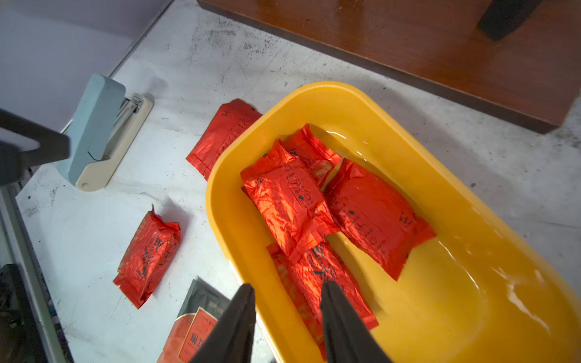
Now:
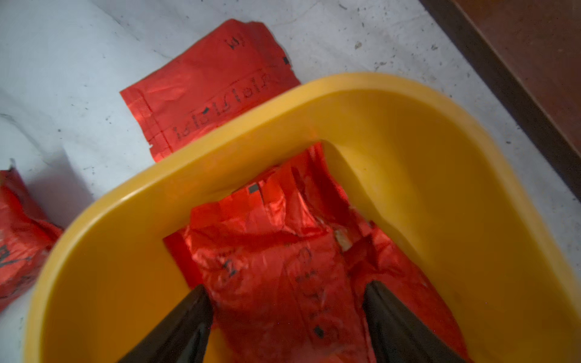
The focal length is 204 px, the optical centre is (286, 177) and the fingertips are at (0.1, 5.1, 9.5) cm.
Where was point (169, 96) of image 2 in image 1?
[206, 150]
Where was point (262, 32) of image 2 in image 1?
[238, 102]
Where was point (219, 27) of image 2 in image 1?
[218, 110]
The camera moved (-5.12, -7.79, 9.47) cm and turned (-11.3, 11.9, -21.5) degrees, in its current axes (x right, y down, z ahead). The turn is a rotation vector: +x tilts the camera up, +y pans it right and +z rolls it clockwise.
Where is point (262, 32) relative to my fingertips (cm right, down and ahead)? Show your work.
Match in image 1: (238, 102)
Lens distortion: small, but non-square pixels can throw off triangulation
Depth ~ 13.6 cm
Right of the camera ~ -1.7 cm
Down from the camera ~ -9.0 cm
From the fingertips = (right, down, depth) - fingertips = (-1.7, -9.0, 13.6) - (0.1, 5.1, 9.5) = (-1.8, -14.1, 4.1) cm
Would the fingertips close on that exact spot? no
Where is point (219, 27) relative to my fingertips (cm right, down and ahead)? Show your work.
Match in image 1: (218, 110)
Lens distortion: small, but non-square pixels can throw off triangulation
Depth ~ 12.4 cm
Right of the camera ~ -4.1 cm
Down from the camera ~ -8.5 cm
From the fingertips = (right, down, depth) - fingertips = (-4.1, -8.5, 12.4) - (0.1, 5.1, 9.5) = (-4.2, -13.6, 2.9) cm
Would the fingertips close on that exact spot? no
